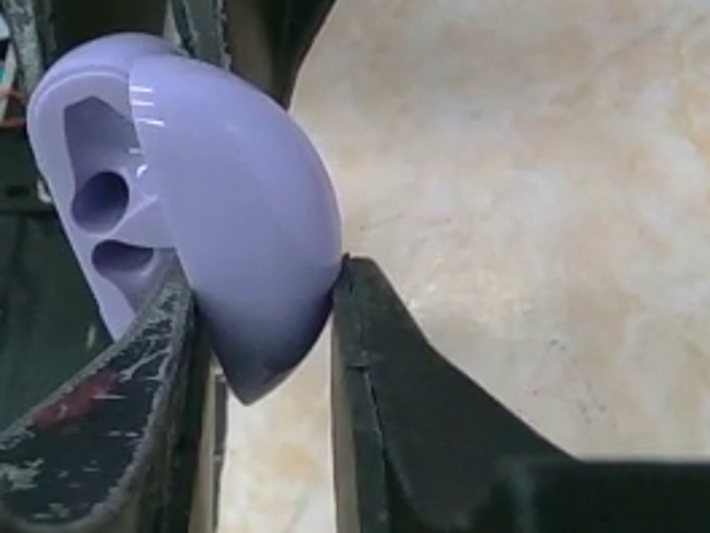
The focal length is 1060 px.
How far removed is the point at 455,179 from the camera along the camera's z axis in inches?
17.83

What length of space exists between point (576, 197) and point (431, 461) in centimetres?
37.0

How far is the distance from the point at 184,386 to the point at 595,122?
1.249 feet

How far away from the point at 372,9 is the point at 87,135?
1.257 ft

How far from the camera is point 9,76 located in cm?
50.9

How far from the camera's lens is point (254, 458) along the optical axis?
411 mm

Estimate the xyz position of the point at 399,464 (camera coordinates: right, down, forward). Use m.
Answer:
(0.003, 0.014, 0.081)

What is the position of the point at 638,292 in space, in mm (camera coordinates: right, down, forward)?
(110, 9, 417)

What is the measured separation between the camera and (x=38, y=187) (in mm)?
481

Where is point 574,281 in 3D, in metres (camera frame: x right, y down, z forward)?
(0.086, 0.005, 0.423)

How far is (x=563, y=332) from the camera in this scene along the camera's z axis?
1.358 feet

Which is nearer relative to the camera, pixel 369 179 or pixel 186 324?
pixel 186 324

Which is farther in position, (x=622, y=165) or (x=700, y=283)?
(x=622, y=165)

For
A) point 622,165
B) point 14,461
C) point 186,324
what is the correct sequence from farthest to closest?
point 622,165
point 186,324
point 14,461

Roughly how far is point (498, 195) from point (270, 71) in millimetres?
299

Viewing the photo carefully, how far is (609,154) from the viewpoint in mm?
446

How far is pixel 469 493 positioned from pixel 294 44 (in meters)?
0.104

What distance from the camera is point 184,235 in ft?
0.410

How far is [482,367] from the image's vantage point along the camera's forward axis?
413 mm

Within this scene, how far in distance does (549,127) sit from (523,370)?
0.365 feet

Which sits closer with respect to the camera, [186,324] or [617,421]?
[186,324]

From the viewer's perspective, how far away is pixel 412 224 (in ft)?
1.463

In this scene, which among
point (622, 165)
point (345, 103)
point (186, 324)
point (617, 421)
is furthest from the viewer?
point (345, 103)
